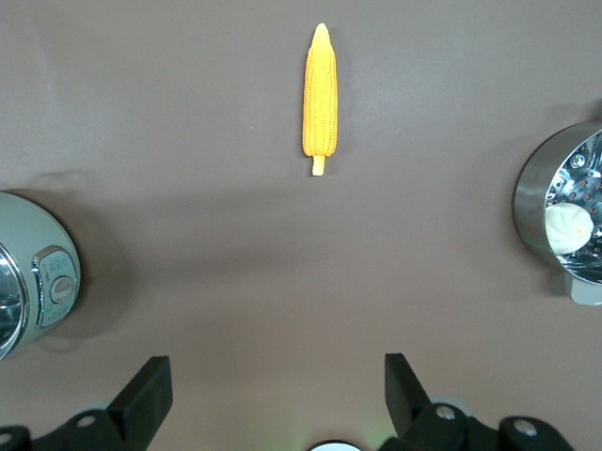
How far into the scene is the corn @ 320,93, counting from the camera?
=> around 19.8 inches
How far into the scene is point 340,402, counting from the camera?
=> around 26.0 inches
How far into the scene is point 202,56, counting from the camera?
=> around 21.1 inches
How far into the scene is point 574,85, counting from the camera?
=> around 20.9 inches
How far into the scene is point 210,112, counting from the camera?
=> around 21.7 inches
How far into the scene is point 499,61, counting from the camera?
=> around 20.7 inches
Give an estimate of the distance between the corn @ 320,93 and point 325,160.
=> around 4.0 inches
